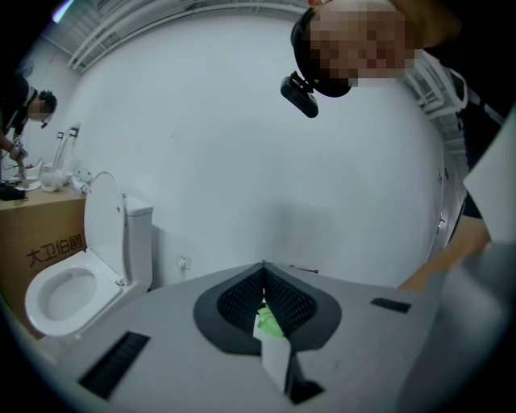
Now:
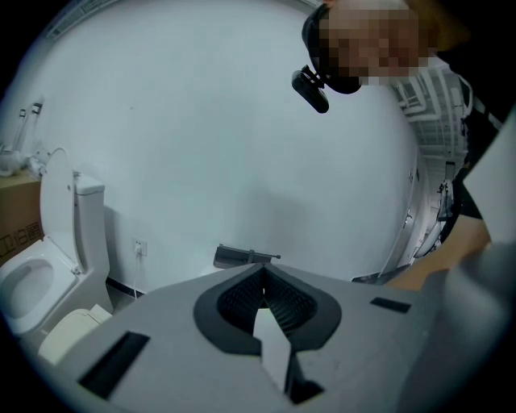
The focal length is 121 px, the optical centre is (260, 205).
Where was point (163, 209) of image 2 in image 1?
[209, 228]
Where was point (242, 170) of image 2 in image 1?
[282, 192]
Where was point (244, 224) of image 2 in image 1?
[285, 241]
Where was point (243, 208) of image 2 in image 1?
[283, 226]
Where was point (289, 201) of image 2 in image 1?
[325, 217]
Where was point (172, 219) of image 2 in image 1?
[218, 237]
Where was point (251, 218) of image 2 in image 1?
[291, 235]
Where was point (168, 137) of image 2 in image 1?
[212, 164]
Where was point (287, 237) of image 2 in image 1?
[324, 252]
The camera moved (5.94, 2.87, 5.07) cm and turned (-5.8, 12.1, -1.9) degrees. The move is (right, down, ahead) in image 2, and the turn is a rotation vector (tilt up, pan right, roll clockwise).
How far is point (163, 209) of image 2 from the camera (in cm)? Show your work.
Same point in image 1: (209, 228)
Lens distortion: too large to triangulate
Estimated depth ~ 42.2 cm
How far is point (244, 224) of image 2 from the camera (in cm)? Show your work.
Same point in image 1: (285, 241)
Lens distortion: small
Without the rotation = (285, 241) rotated by (5.8, -12.1, 1.9) degrees = (258, 228)
Shift in x = 258 - 244 = 14 px
Pixels from centre = 258 - 260 = -2 px
Depth = (focal length * move right - pixels from centre * move ahead) / shift = (121 * 5.94 - (-2) * 5.07) / 14 = (718.74 - (-10.14)) / 14 = 728.88 / 14 = 52.1 cm
